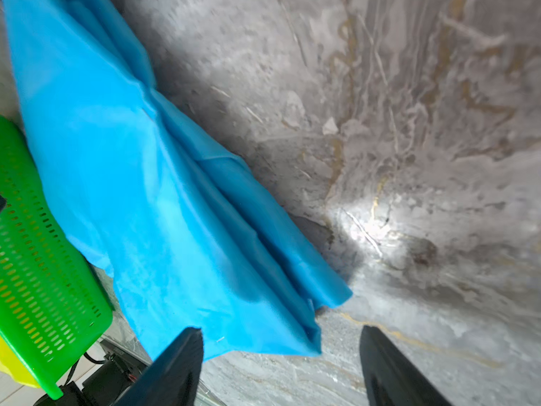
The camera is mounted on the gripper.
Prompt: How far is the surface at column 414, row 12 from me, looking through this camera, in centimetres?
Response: 6.7

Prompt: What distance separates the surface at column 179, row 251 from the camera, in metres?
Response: 0.135

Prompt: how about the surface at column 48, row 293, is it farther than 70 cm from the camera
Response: no

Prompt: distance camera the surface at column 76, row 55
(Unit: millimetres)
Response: 112

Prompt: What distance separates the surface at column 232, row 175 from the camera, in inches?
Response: 4.3

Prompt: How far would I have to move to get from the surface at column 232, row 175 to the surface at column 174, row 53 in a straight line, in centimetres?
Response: 6.6

